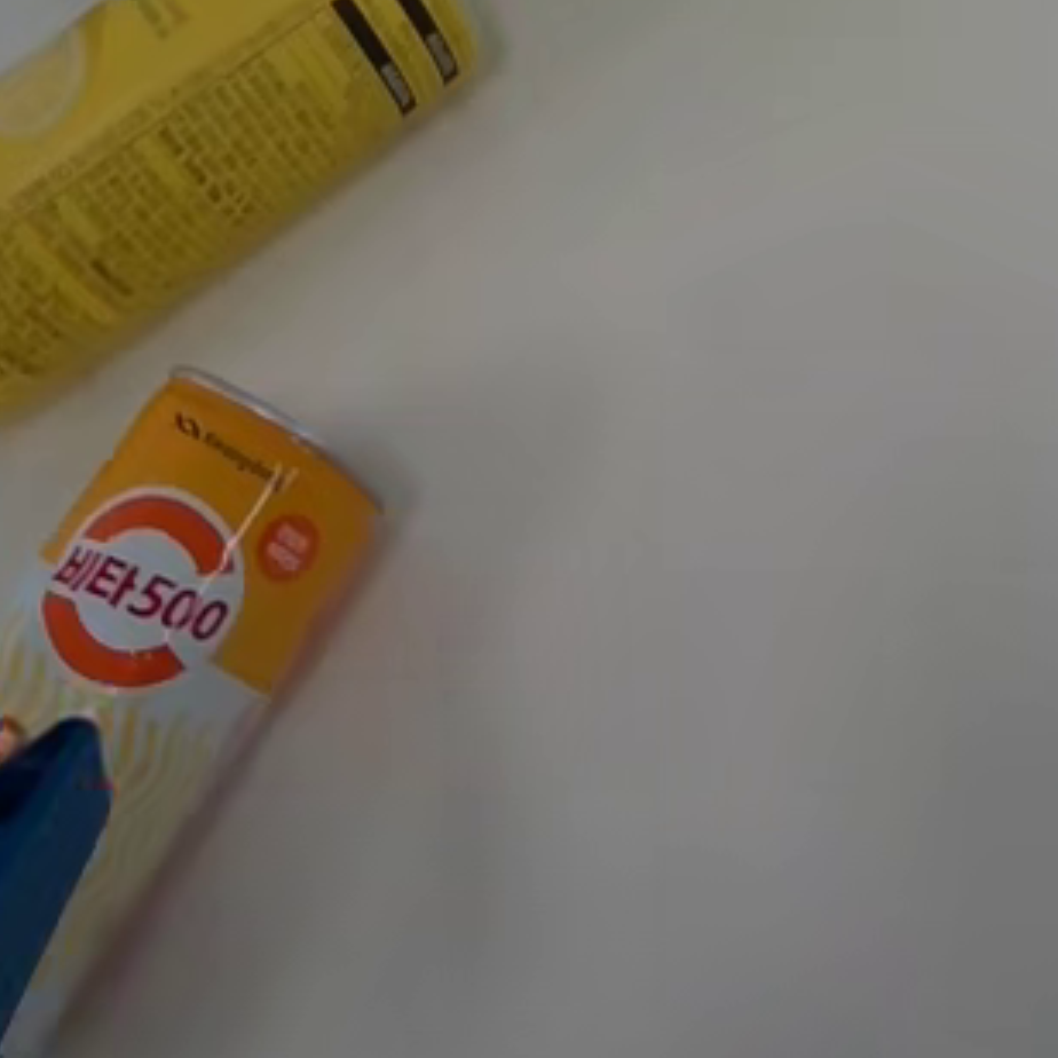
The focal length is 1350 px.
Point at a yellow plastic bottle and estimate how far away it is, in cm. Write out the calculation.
Pixel: (221, 94)
Endpoints: (11, 76), (170, 300)
Apparent span = √((170 - 11)² + (300 - 76)²) = 275 px
True span ≈ 6.3 cm
Depth = focal length · true span / apparent span = 1350 · 6.3 / 275 = 30.9 cm
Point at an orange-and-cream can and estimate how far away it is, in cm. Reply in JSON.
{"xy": [176, 599], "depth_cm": 24.1}
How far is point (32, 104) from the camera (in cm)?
30.0
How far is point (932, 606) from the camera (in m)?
0.249
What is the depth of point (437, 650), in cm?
27.4
